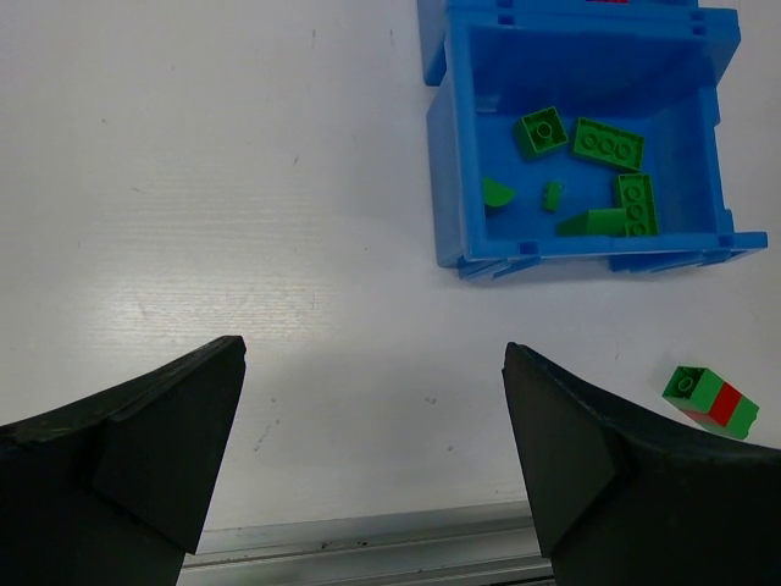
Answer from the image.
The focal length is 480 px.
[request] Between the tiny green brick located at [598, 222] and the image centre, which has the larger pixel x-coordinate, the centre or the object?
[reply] The object
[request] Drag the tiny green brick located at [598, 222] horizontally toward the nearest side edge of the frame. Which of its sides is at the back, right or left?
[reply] Left
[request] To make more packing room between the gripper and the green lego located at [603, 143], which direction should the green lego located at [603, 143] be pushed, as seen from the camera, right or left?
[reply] Right
